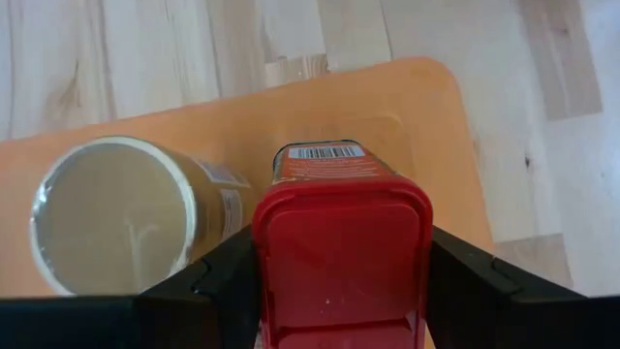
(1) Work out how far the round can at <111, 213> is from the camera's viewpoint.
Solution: Looks like 104 mm.
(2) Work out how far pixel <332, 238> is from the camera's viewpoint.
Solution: Looks like 78 mm.
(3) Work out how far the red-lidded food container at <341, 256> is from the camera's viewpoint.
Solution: Looks like 79 mm.
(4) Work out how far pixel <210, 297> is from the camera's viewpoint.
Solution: Looks like 58 mm.
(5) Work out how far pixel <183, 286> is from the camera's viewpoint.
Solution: Looks like 61 mm.
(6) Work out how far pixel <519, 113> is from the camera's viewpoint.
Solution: Looks like 210 mm.
